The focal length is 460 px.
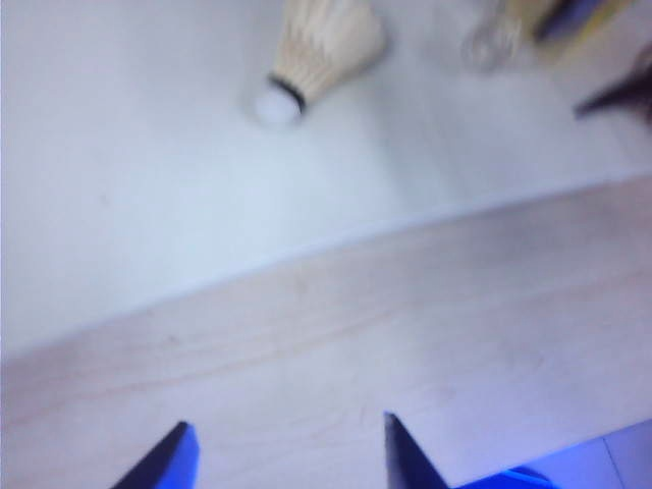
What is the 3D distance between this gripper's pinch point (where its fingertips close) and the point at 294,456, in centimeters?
19.5

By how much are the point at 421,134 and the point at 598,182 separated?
0.396ft

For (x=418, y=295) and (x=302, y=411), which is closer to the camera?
(x=302, y=411)

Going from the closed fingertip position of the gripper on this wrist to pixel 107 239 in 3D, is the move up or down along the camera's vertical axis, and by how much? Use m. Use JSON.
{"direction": "up", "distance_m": 0.041}

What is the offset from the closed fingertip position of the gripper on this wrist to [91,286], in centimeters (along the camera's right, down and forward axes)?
(-11.5, -1.7, 14.3)

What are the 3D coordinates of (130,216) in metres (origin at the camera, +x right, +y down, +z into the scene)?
(-0.112, -0.016, 0.254)

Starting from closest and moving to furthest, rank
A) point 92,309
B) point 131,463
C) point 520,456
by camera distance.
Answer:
point 92,309 < point 131,463 < point 520,456

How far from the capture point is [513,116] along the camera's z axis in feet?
1.023

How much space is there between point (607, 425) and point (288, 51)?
0.311m

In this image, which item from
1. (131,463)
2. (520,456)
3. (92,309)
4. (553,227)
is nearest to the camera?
(92,309)

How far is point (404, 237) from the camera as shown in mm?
331

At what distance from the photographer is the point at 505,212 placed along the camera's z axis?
1.145ft

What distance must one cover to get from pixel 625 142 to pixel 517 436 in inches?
8.18

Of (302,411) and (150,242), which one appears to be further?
(302,411)

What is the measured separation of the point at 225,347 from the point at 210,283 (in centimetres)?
5.9

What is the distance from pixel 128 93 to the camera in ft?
0.928

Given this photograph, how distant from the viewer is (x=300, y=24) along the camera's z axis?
0.281 meters

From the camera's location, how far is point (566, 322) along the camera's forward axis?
0.322 m

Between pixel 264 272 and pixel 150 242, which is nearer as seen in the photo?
pixel 150 242

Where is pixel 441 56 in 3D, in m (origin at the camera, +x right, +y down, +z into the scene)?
(0.074, -0.132, 0.324)

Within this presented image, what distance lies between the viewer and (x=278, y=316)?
29.9 centimetres

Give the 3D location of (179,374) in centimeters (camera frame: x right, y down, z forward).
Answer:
(-9.3, 7.7, 27.9)

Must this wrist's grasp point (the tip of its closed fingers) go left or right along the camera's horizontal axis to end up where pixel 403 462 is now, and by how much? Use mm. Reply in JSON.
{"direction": "right", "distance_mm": 21}

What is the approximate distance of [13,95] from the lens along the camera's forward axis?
273 millimetres

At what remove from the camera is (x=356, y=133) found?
0.959 ft

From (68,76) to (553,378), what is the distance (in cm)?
36.1

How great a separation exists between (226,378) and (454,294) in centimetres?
16.0
